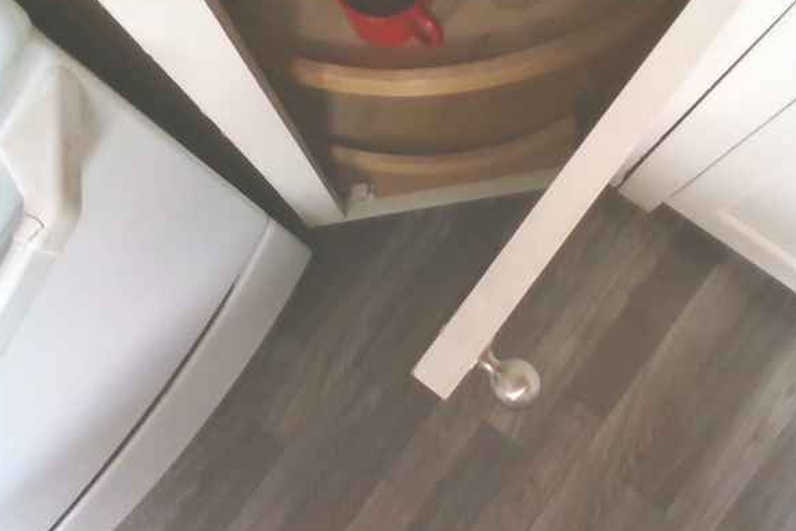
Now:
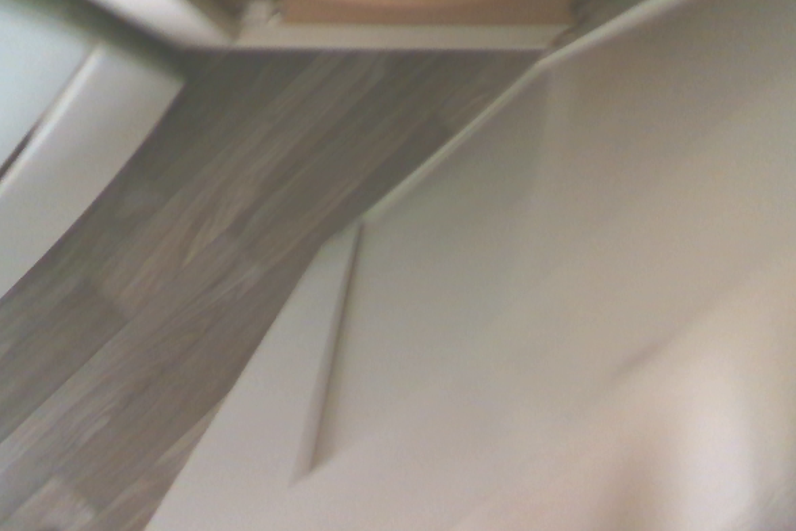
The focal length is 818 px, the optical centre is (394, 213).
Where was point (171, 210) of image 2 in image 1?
[308, 354]
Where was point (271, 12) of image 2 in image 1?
[367, 192]
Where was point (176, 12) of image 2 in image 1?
[316, 191]
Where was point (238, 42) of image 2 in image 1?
[347, 217]
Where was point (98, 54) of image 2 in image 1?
[271, 227]
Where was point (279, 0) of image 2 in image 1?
[371, 184]
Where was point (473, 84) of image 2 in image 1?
[520, 222]
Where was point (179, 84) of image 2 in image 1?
[309, 255]
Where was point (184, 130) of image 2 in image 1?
[312, 291]
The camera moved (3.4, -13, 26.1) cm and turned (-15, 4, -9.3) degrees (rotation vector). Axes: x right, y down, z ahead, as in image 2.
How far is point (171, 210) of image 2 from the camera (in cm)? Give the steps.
Same point in image 1: (308, 354)
Lens distortion: small
Corrected for the turn = (308, 354) rotated by (15, -4, 9.3) degrees = (246, 119)
Shift in y = 119 − 210 = -91 px
Pixels from centre = 119 − 213 = -94 px
Depth = (focal length × move down − pixels from centre × move ahead) ÷ shift = (818 × (-13) − (-94) × 26.1) ÷ (-91) = (-10634 − (-2453.4)) ÷ (-91) = -8180.6 ÷ (-91) = 89.9 cm
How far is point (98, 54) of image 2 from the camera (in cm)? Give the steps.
Same point in image 1: (271, 227)
Lens distortion: small
Corrected for the turn = (271, 227) rotated by (15, -4, 9.3) degrees = (224, -18)
Shift in x = 224 − 98 = 126 px
Pixels from centre = 224 − 394 = -170 px
Depth = (focal length × move right − pixels from centre × move ahead) ÷ shift = (818 × 3.4 − (-170) × 26.1) ÷ 126 = (2781.2 − (-4437)) ÷ 126 = 7218.2 ÷ 126 = 57.3 cm
